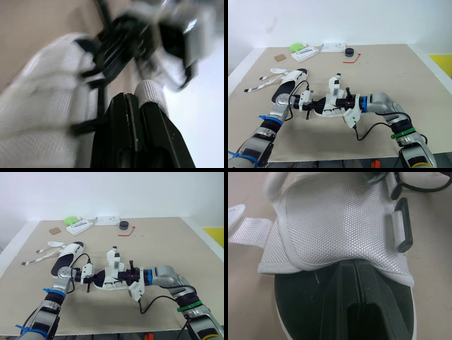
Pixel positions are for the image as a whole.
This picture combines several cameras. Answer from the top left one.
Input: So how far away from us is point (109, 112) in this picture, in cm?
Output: 7.3 cm.
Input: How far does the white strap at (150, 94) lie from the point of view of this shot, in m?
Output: 0.075 m.
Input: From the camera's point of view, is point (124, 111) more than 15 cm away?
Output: No.
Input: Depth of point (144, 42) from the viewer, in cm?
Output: 14.9 cm.
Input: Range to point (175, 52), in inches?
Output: 5.5 in.
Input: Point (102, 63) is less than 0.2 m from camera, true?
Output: Yes.
